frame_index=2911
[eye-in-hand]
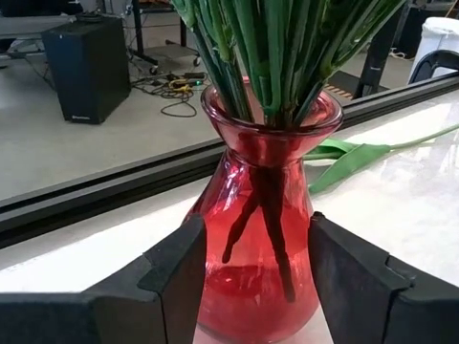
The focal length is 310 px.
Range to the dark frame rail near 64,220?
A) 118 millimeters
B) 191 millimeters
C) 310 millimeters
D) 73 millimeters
B
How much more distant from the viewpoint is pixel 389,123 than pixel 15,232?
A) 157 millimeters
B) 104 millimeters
A
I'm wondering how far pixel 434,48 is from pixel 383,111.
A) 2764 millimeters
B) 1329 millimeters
A
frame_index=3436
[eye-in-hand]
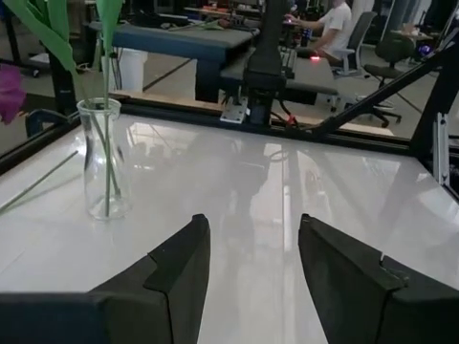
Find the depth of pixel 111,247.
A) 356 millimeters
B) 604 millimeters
A
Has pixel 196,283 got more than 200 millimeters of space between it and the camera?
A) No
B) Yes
A
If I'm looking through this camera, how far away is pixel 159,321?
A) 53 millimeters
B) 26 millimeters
A
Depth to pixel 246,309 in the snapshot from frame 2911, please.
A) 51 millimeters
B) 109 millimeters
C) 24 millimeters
B
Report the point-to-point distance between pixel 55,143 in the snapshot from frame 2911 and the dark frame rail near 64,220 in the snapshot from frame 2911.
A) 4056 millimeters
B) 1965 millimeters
B
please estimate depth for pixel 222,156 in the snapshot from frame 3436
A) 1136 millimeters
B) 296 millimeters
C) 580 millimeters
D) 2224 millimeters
C
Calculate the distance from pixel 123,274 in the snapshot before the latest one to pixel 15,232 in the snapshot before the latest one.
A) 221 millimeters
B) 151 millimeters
B
